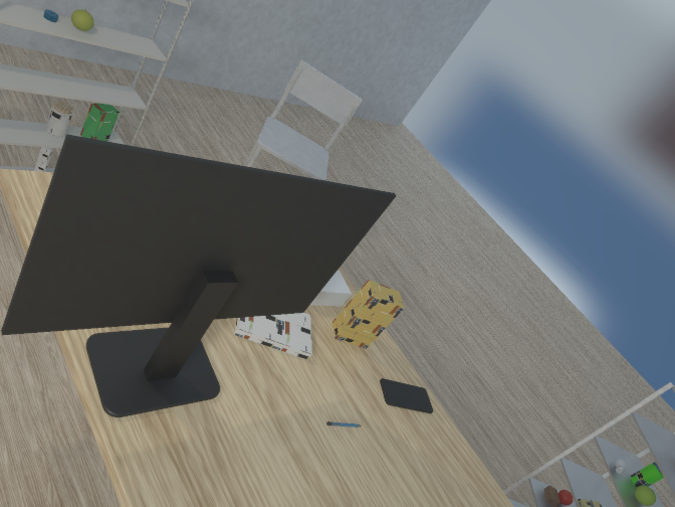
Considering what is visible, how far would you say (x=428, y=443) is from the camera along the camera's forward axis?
1220 mm

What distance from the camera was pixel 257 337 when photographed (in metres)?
1.135

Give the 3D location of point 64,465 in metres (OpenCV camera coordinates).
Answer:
(-0.831, 0.645, 1.560)

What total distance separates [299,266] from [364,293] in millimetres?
366

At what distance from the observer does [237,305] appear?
0.921 meters

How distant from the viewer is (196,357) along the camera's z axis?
1012 millimetres

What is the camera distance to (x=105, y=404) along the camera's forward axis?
0.844 metres

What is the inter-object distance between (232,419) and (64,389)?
1052mm

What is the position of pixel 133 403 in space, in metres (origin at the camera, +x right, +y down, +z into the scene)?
(-0.348, 0.256, 0.871)

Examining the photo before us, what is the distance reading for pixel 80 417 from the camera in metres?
1.686

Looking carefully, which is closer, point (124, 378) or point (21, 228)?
point (124, 378)

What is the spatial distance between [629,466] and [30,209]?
2.436 m

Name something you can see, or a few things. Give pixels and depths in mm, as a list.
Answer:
- phone (406, 395): 1286 mm
- book (279, 332): 1176 mm
- box (368, 314): 1257 mm
- monitor (176, 260): 746 mm

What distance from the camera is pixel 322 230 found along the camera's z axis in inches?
34.40

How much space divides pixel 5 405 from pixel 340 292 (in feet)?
3.681

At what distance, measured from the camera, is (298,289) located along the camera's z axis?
985 millimetres

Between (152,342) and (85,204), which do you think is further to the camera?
(152,342)

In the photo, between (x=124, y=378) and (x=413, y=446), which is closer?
(x=124, y=378)
